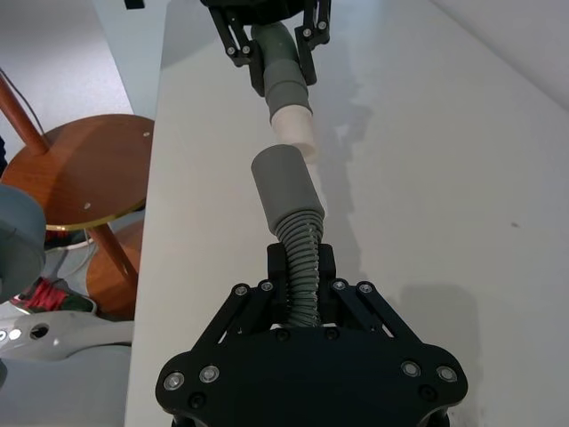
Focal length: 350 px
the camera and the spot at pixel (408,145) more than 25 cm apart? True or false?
True
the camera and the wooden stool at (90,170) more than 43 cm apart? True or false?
True
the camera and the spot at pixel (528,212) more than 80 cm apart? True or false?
False
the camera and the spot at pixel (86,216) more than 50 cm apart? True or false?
True
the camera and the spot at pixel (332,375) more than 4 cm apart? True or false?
True
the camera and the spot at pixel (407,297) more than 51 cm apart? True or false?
False
